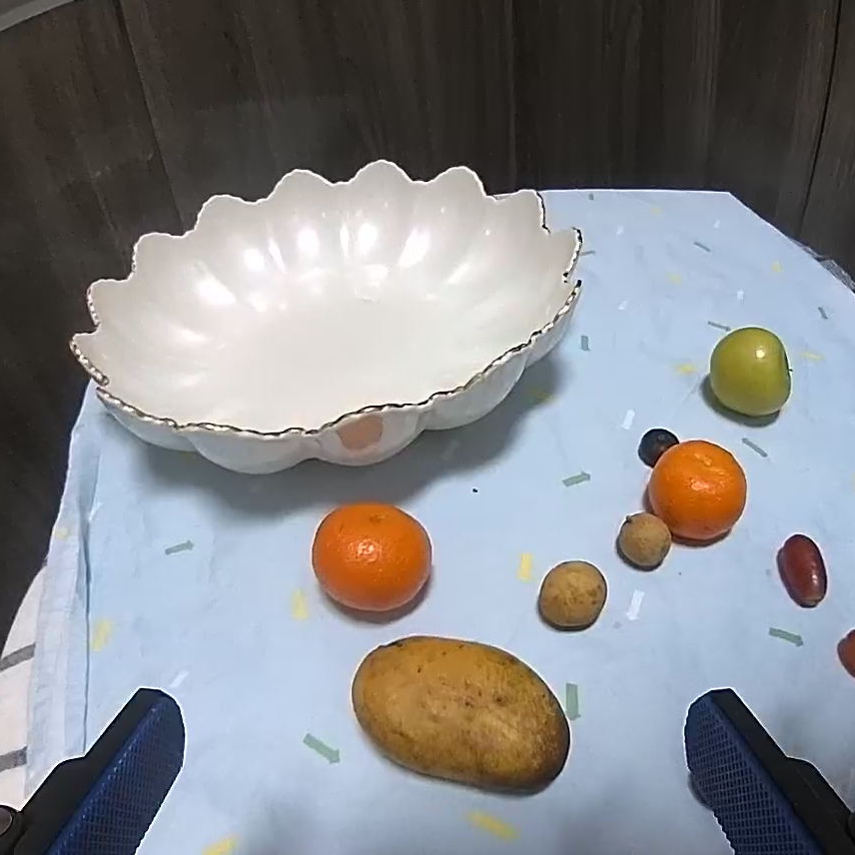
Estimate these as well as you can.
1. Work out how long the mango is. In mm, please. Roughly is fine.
~74 mm
